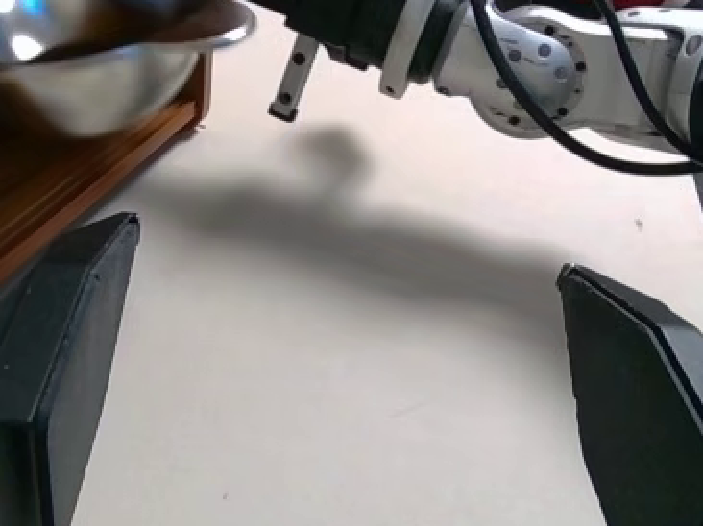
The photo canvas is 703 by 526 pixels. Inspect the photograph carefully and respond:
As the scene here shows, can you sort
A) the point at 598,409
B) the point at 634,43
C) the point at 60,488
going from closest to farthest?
the point at 60,488 → the point at 598,409 → the point at 634,43

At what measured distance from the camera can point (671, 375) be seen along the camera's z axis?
83mm

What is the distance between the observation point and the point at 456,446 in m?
0.258

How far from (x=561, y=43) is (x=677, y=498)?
0.867 ft

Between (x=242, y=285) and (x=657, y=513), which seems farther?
(x=242, y=285)

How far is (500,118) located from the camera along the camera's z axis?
33.2 cm

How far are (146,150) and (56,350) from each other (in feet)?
0.922

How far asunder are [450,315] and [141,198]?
148 mm

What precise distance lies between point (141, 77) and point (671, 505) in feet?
0.770

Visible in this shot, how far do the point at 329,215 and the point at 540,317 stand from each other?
0.346ft

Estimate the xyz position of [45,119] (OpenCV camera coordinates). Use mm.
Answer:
(-113, -53, 271)

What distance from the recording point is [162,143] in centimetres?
35.2

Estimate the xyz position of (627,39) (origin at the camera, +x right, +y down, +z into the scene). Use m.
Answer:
(0.111, -0.091, 0.306)

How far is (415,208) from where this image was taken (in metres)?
0.377

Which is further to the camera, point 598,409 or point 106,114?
point 106,114

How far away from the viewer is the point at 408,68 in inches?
12.48

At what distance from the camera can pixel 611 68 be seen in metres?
0.308

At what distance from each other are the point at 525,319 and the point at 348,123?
7.19 inches

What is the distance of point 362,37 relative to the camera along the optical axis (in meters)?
0.322

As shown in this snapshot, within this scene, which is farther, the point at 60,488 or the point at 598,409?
the point at 598,409

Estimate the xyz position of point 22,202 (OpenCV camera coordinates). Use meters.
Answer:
(-0.127, -0.023, 0.284)

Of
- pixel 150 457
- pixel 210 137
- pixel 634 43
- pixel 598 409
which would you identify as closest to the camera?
pixel 598 409

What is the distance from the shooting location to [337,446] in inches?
9.90
